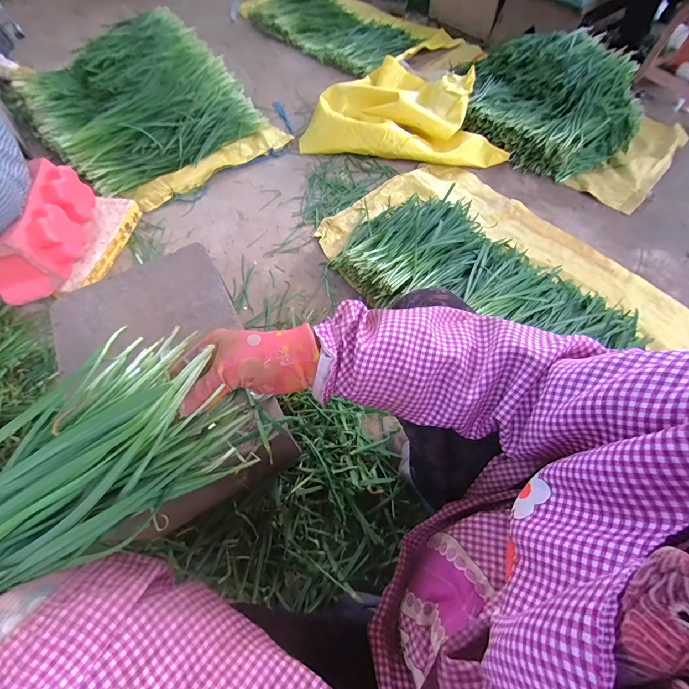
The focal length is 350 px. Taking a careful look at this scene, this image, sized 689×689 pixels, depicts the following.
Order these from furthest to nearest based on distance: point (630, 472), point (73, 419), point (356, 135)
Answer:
1. point (356, 135)
2. point (73, 419)
3. point (630, 472)

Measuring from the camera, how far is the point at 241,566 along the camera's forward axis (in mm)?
593

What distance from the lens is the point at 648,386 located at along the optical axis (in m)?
0.224

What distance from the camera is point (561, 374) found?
0.286 metres

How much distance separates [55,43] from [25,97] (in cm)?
75.5

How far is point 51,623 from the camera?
0.747 feet

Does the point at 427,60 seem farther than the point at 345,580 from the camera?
Yes

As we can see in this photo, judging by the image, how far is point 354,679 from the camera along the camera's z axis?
0.420m

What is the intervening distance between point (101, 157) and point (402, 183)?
886 millimetres

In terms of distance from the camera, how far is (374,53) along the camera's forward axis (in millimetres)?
1399

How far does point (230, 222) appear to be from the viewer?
1.028 meters

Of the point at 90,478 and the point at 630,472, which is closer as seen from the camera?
the point at 630,472

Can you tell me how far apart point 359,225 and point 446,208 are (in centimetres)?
23.5

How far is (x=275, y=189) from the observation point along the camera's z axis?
43.16 inches

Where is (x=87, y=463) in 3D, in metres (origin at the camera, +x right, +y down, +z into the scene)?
(-0.187, 0.086, 0.257)

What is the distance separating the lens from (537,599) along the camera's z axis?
0.224 m

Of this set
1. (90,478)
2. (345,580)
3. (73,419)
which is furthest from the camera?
(345,580)

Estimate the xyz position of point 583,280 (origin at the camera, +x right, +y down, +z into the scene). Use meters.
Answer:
(0.631, -0.170, 0.934)

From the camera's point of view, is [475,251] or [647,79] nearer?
[475,251]

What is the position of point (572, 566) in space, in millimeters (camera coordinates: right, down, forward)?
(138, 134, 213)

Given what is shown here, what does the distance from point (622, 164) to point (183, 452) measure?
155.5cm

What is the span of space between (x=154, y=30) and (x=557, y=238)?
1426mm

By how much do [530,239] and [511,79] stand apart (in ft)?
2.068
